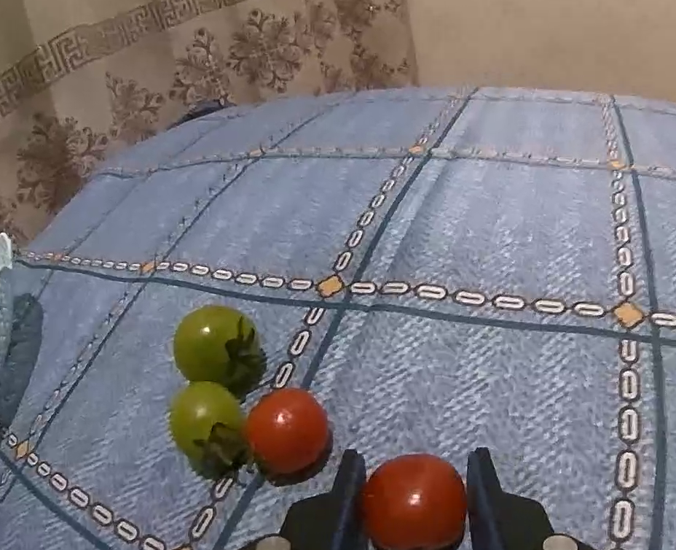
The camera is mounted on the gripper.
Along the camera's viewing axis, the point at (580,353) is 140 mm out.
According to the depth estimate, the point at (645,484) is 98 mm from the camera.
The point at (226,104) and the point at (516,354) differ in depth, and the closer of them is the point at (516,354).
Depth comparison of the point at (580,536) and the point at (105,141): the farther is the point at (105,141).
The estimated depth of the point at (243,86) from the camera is 650 mm.
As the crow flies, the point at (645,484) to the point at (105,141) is 564 mm.
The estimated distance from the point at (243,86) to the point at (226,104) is 60 mm.
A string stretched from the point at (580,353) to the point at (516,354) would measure 24 mm.
